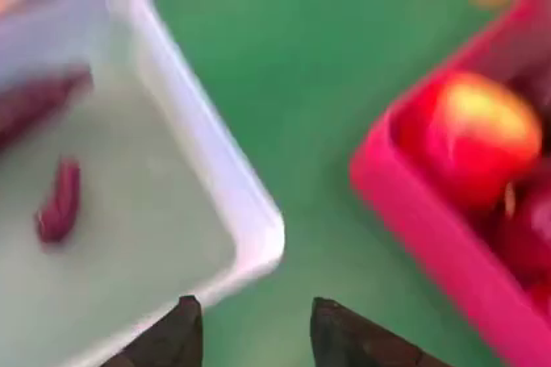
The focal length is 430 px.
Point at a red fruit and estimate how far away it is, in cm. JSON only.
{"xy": [55, 216], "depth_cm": 26.4}
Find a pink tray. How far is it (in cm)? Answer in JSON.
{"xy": [538, 30], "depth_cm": 29.9}
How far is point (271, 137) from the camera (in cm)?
31.2
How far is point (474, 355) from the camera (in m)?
0.302
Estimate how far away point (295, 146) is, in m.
0.313
